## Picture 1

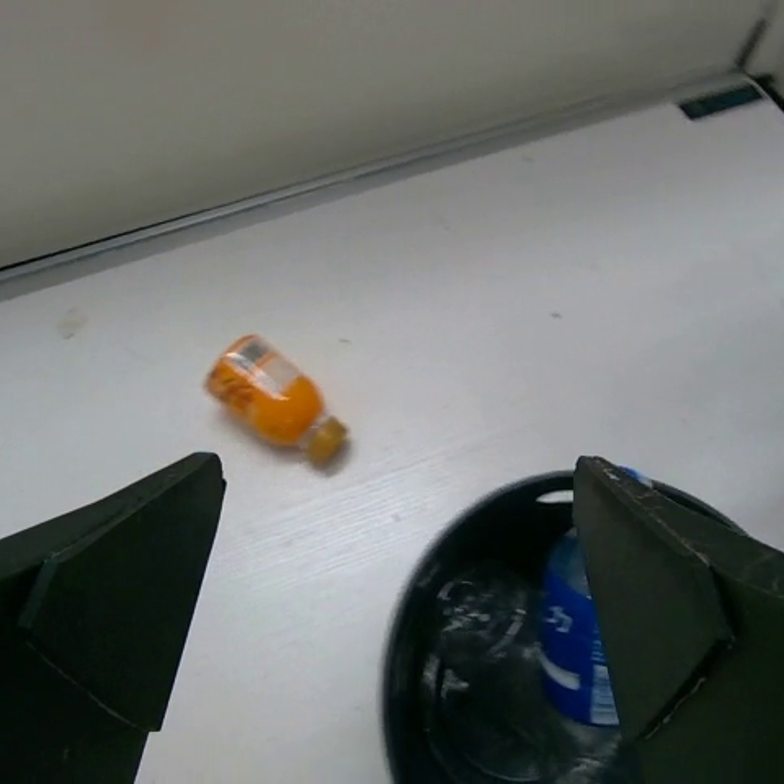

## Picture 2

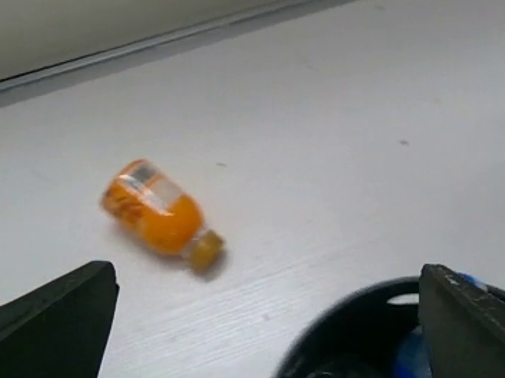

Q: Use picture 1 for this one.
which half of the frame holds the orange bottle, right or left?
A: left
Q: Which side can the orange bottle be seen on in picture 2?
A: left
